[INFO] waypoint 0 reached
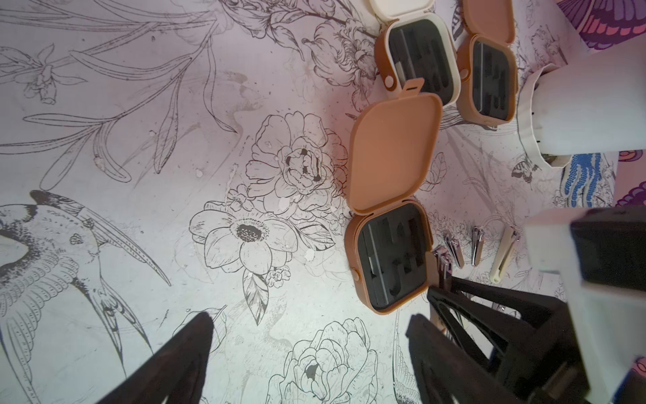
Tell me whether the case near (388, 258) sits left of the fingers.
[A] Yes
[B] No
B
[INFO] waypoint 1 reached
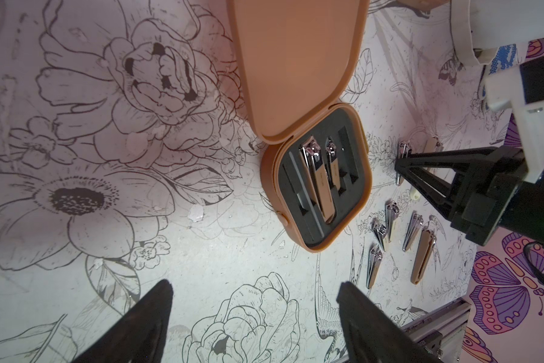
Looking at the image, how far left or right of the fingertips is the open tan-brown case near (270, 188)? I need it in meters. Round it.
0.01m to the right
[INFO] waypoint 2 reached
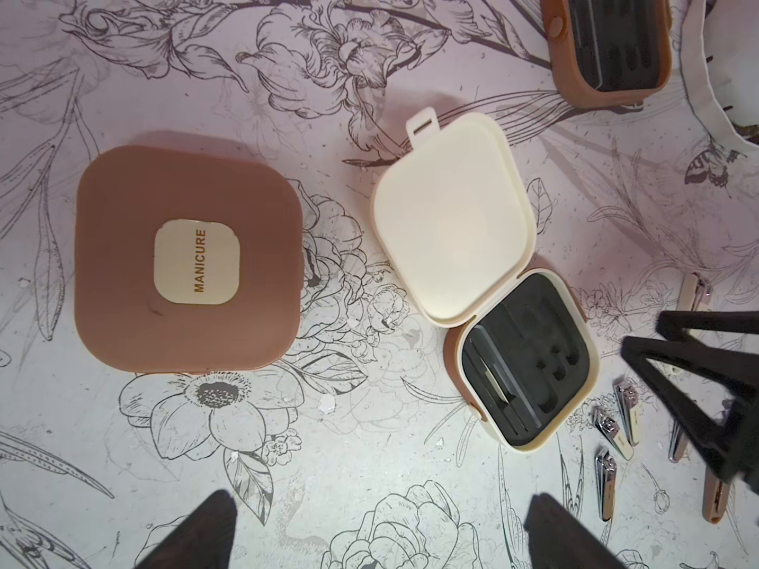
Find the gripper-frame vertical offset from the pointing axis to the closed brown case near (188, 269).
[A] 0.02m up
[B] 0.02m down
A
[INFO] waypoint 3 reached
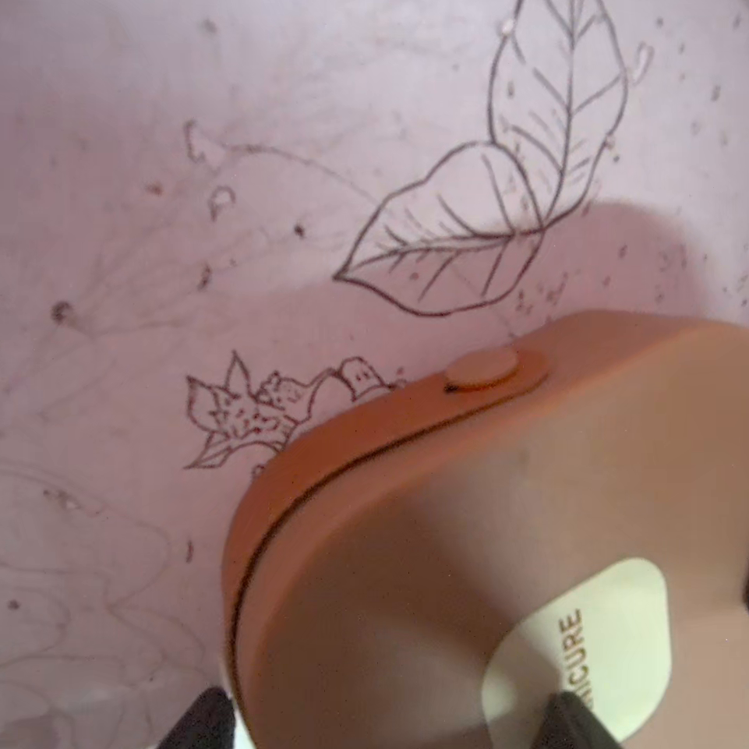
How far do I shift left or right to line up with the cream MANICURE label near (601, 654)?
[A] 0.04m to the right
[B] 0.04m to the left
A
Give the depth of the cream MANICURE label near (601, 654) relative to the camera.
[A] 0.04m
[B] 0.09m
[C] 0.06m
B
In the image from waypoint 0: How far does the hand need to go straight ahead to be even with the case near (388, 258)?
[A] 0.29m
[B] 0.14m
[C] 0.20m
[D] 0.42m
B
